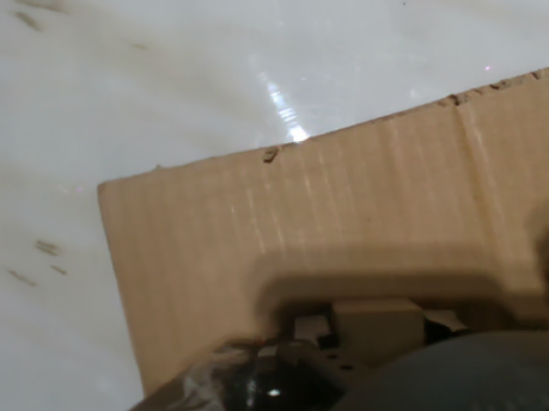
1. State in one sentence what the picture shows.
The picture shows a close view from above of a brown cardboard sheet on a shiny whitish surface, with dark equipment along the bottom edge.
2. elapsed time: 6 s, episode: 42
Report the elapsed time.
6 s
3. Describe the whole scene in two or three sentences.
A flat piece of brown cardboard with a slightly torn edge lies on a glossy, pale surface with brownish marks. Part of a dark gripper or similar device is visible at the bottom of the view, and it casts a shadow on the cardboard.
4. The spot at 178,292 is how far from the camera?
21.5 cm
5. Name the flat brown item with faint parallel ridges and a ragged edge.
A piece of cardboard
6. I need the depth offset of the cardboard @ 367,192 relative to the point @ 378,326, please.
5.7 cm
